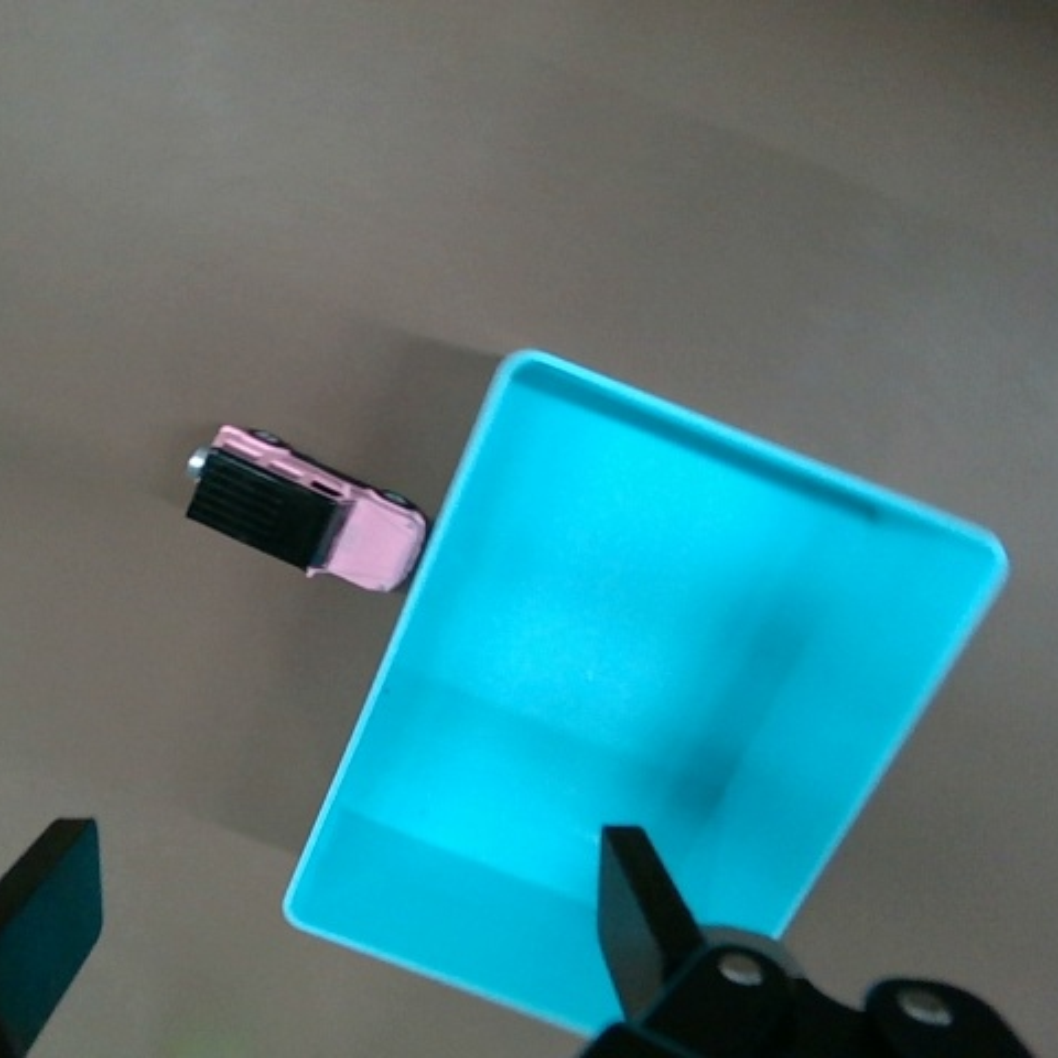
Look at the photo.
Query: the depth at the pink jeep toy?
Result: It's 44.2 cm away.
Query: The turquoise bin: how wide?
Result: My estimate is 25.3 cm.
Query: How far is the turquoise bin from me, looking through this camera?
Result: It's about 48.8 cm away.
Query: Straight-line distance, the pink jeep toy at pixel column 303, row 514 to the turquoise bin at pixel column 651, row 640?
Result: I'd say 21.1 cm.
